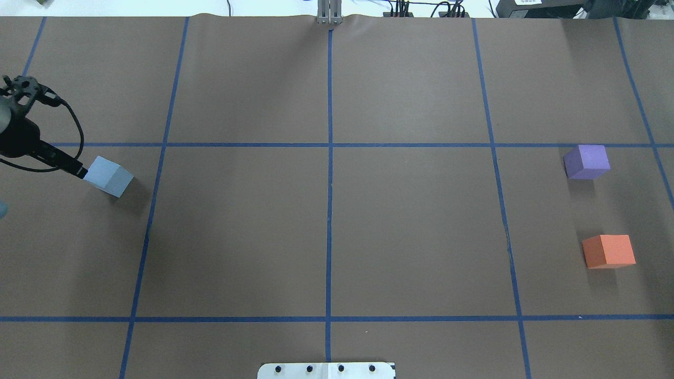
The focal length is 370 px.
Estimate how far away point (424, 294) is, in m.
0.783
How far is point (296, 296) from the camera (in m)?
0.771
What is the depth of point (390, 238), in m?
0.818
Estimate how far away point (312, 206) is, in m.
0.849
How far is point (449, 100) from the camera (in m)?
0.945
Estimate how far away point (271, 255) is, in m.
0.804
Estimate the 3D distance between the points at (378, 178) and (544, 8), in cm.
79.5
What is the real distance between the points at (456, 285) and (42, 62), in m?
1.185
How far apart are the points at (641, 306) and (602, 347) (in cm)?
13.4
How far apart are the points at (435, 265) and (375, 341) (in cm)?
20.5
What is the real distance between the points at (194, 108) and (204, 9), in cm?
45.8
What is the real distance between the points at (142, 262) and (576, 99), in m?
1.122
